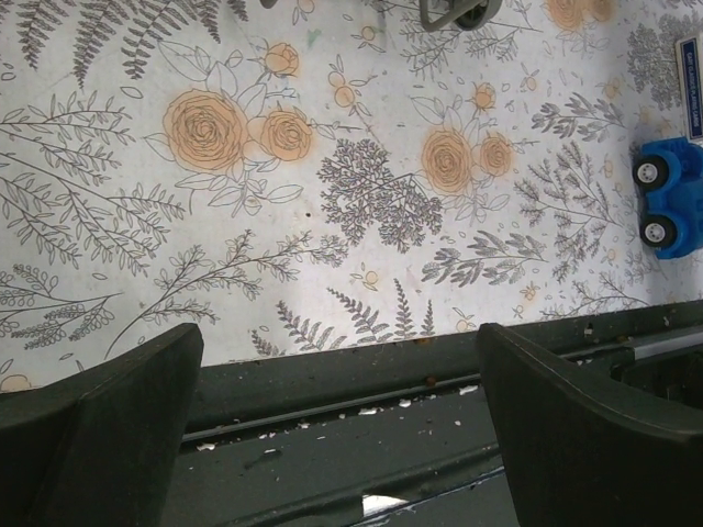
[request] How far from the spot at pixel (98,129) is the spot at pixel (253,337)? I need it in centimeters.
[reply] 11.8cm
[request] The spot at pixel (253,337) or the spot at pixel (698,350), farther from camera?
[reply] the spot at pixel (698,350)
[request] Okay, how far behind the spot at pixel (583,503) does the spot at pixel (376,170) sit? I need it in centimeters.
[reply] 18.7cm
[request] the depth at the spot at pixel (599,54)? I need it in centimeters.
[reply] 36.8cm
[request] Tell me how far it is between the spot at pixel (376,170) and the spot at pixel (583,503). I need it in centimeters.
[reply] 21.3cm
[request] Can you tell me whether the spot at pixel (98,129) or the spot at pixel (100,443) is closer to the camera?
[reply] the spot at pixel (100,443)
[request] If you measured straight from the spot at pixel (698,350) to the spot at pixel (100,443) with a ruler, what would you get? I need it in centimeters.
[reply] 47.5cm
